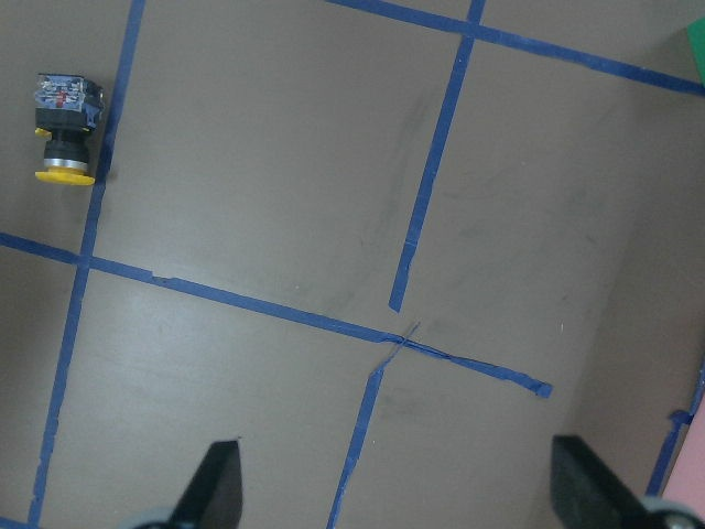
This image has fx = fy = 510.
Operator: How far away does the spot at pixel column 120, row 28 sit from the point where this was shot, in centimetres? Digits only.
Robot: 37.9
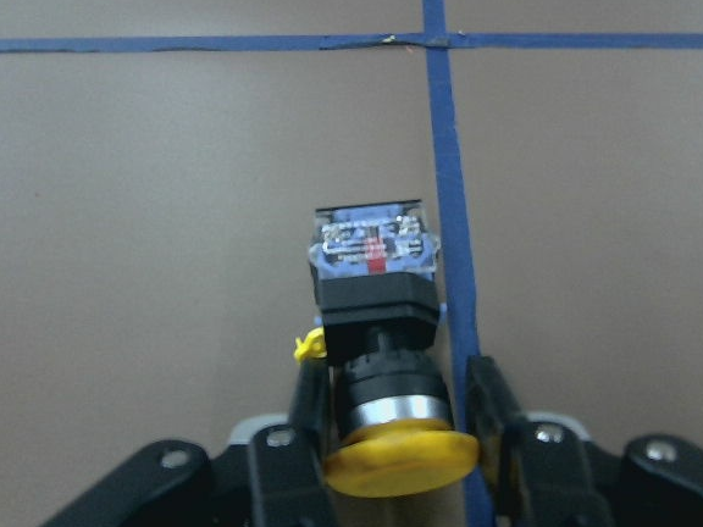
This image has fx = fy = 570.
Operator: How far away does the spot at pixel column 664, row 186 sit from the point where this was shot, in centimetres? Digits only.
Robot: 20.6
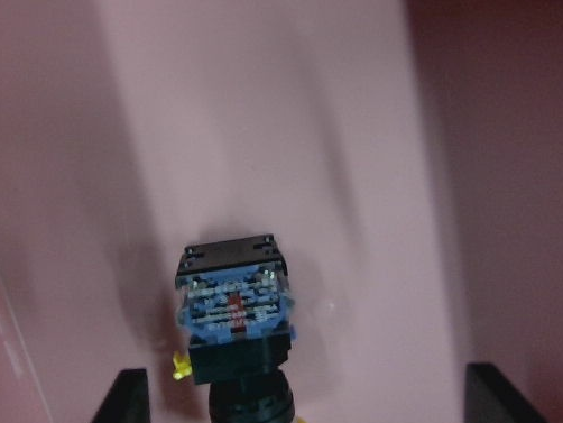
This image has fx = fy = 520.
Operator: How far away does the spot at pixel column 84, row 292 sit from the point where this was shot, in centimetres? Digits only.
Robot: 18.2
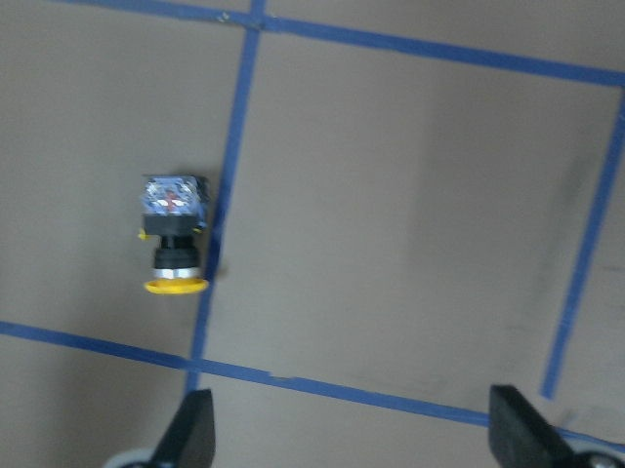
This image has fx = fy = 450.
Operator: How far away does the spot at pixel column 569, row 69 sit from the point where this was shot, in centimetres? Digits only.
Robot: 28.4
